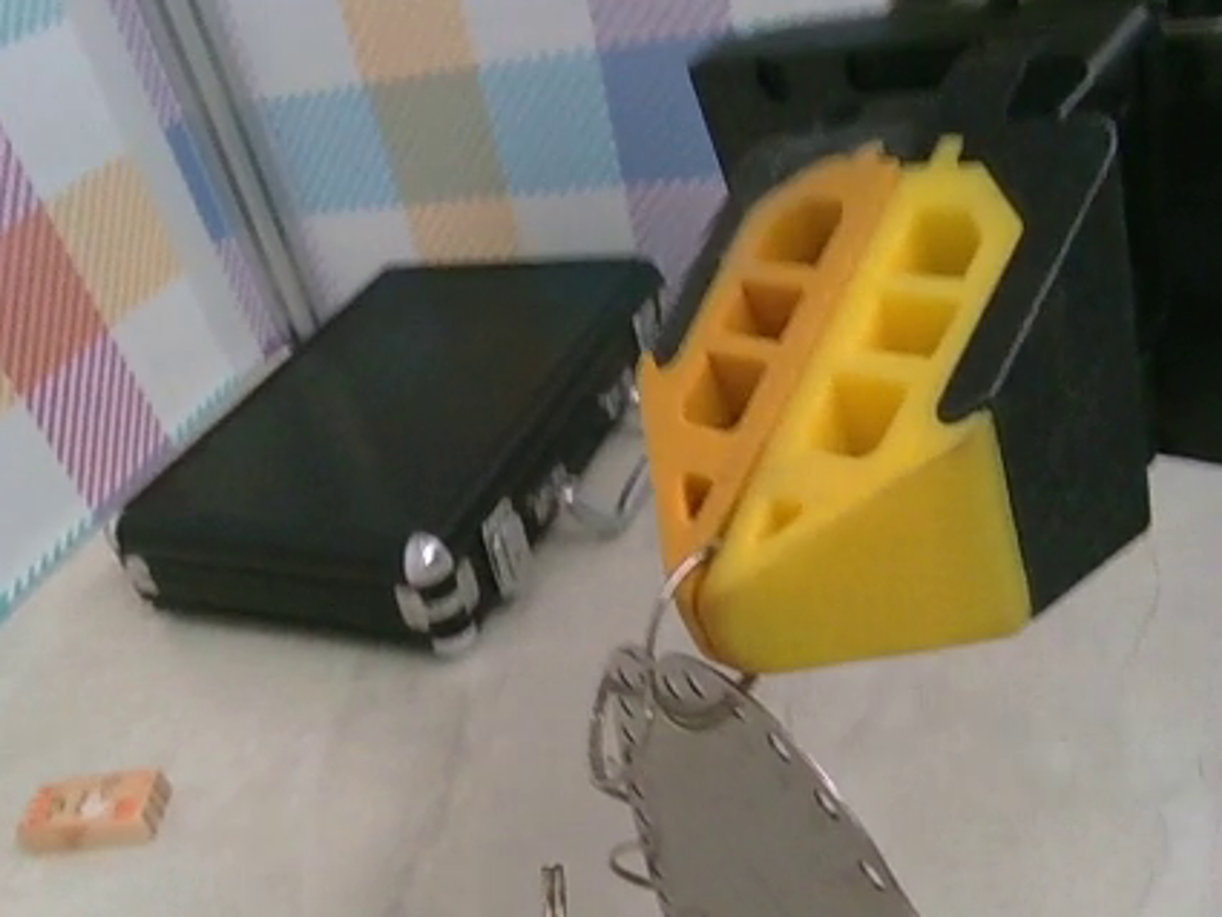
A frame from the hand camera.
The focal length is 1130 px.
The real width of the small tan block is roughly 3.1 cm.
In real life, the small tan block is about 6.4 cm long.
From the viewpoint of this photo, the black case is 53.6 cm away.
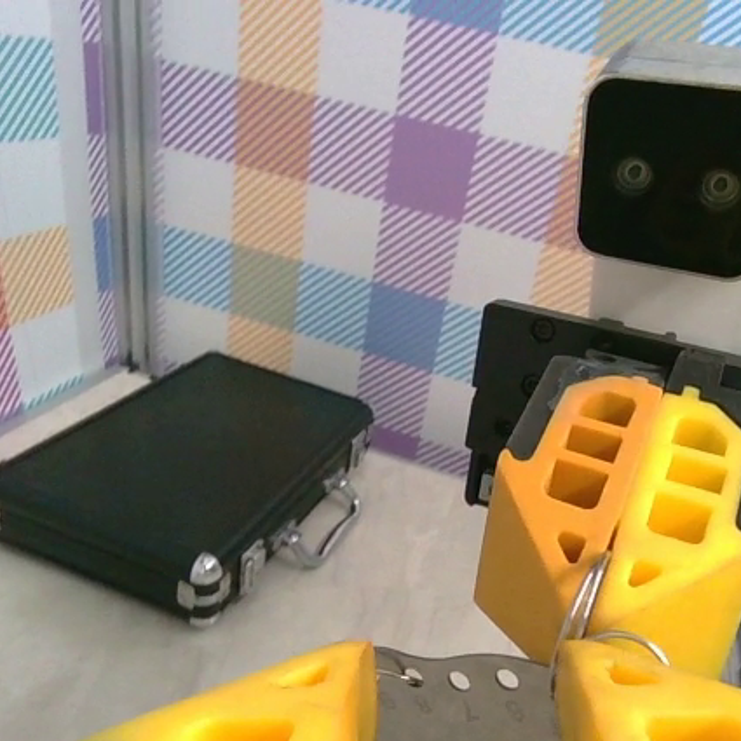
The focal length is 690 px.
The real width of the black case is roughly 30.9 cm.
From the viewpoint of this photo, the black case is 52.9 cm away.
